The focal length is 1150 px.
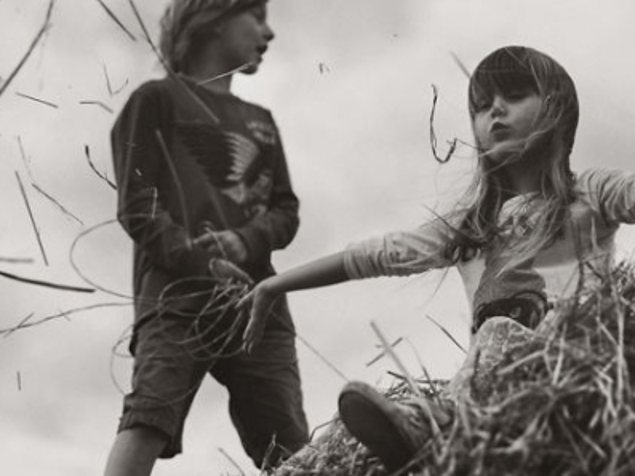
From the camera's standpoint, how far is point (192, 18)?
3724 mm

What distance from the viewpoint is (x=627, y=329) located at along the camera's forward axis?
6.38ft

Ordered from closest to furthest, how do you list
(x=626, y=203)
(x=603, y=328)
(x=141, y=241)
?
(x=603, y=328)
(x=626, y=203)
(x=141, y=241)

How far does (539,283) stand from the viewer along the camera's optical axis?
2861 mm

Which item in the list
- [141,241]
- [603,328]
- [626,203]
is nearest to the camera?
[603,328]

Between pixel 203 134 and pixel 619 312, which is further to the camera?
pixel 203 134

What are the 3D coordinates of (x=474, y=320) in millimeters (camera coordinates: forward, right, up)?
(2861, 390, -205)

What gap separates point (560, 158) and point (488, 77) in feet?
1.00

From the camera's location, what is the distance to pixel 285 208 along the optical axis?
148 inches

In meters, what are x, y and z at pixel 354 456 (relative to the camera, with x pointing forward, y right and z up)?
(2.07, 0.07, -0.39)

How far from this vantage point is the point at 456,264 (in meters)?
3.09

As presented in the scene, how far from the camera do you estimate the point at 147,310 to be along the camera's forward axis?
340cm

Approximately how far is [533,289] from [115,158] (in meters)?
1.28

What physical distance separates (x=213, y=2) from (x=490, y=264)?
1360mm

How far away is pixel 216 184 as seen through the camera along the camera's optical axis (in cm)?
362

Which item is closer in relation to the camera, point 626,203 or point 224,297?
point 626,203

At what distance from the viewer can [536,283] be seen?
286 cm

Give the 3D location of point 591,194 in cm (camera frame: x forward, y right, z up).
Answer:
(295, 70, 11)

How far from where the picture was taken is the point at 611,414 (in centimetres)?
177

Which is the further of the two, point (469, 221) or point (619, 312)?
point (469, 221)

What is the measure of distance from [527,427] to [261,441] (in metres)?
1.83

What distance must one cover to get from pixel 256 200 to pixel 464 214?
0.85 meters

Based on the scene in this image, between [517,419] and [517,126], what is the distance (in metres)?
1.39
